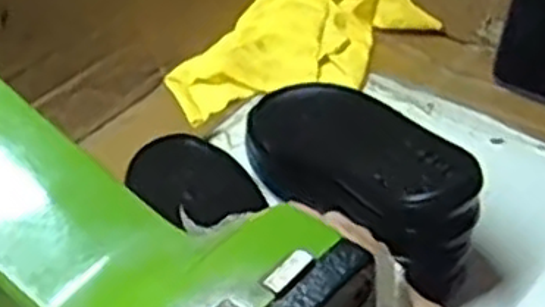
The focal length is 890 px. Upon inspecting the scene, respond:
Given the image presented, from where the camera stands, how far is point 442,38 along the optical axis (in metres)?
0.96

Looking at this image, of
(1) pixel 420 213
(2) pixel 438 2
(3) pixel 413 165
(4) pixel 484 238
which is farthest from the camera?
(2) pixel 438 2

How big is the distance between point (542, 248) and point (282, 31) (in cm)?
36.4

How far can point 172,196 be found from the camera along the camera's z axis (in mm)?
745

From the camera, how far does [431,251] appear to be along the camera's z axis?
62.4cm

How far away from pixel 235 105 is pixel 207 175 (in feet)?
0.49

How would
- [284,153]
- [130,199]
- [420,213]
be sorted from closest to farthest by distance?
[130,199] → [420,213] → [284,153]

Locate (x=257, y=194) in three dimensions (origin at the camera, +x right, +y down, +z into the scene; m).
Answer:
(-0.013, 0.036, 0.768)

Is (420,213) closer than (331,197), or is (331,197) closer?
(420,213)

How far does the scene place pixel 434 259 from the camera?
0.63m

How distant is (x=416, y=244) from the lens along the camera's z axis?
617 millimetres

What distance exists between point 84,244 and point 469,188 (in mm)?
368

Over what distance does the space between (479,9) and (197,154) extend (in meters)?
0.36

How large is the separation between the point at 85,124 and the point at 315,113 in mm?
243

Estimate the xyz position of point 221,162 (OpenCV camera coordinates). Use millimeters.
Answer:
(-46, 8, 788)

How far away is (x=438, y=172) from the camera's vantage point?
650 millimetres

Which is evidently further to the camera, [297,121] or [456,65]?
[456,65]

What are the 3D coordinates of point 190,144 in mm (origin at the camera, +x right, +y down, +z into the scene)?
(-73, -8, 789)

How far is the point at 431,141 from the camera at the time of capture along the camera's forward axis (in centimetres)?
68.2

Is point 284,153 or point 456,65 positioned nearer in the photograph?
point 284,153

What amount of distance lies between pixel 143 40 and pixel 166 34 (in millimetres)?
29

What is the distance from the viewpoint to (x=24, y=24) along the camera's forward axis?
83.0 centimetres

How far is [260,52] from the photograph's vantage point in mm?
964
